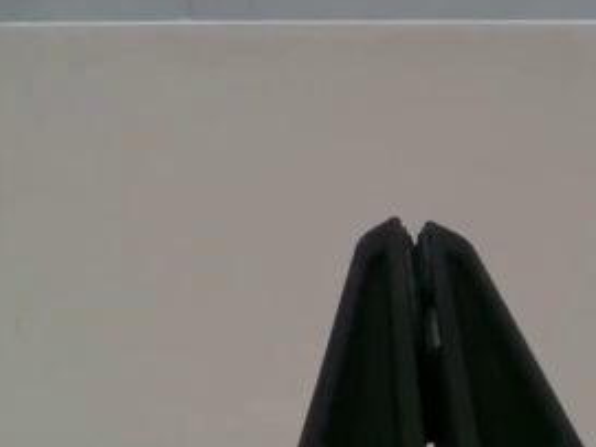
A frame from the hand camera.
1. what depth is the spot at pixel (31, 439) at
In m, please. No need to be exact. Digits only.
0.37
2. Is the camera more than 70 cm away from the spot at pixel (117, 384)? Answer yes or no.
no
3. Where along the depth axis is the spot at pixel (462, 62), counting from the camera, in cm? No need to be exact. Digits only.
65
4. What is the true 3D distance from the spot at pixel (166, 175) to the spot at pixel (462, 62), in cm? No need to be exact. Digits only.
29
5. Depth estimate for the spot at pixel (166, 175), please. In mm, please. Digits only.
533
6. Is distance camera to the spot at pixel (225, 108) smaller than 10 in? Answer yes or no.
no
